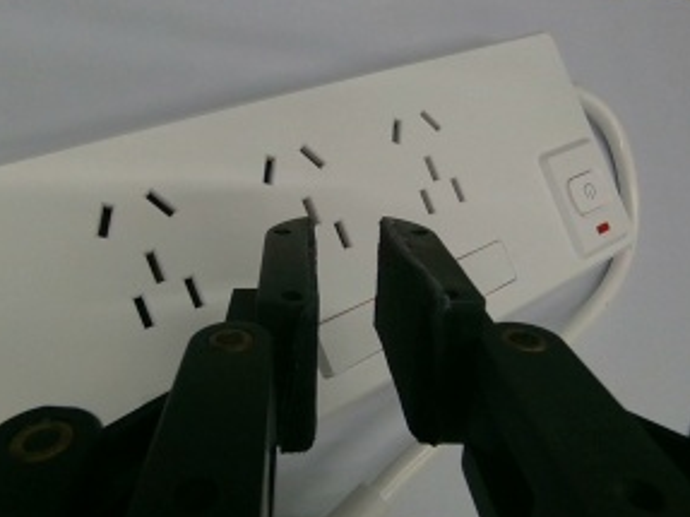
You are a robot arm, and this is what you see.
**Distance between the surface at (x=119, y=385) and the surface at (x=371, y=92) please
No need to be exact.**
0.11 m

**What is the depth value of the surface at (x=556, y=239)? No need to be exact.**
0.18 m

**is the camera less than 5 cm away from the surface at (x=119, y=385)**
No

